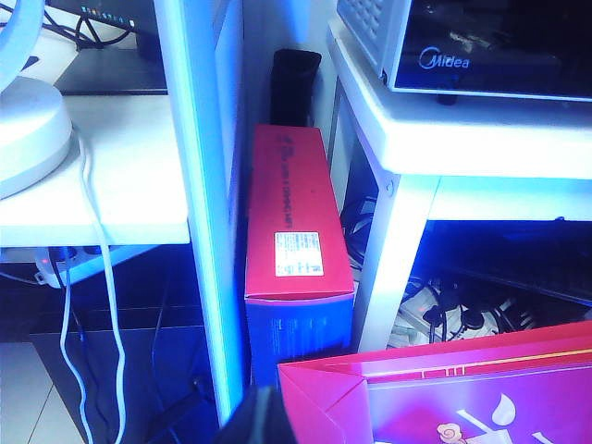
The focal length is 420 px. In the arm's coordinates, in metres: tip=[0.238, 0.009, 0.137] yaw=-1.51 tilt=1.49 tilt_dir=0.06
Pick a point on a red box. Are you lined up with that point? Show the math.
Red box: at (296, 213)
Going straight down, the gripper lands: below the picture
Offset right in the picture ≈ 0.003 m
Offset up in the picture ≈ 0.387 m
Picture right, in the arm's axes = (cos(yaw), sin(yaw)) = (cos(-1.51), sin(-1.51)) = (0.061, -0.998)
Picture up, in the arm's axes = (-sin(yaw), cos(yaw)) = (0.998, 0.061)
Move = offset right × picture right + offset up × picture up = 0.003 × (0.061, -0.998) + 0.387 × (0.998, 0.061) = (0.386, 0.021) m
Target = tip + move = (0.238, 0.009) + (0.386, 0.021) = (0.624, 0.030) m
Distance to move = √(0.386² + 0.021²) = 0.387 m
Lined up (within 0.02 m)? 0.387 ≥ 0.02, so no
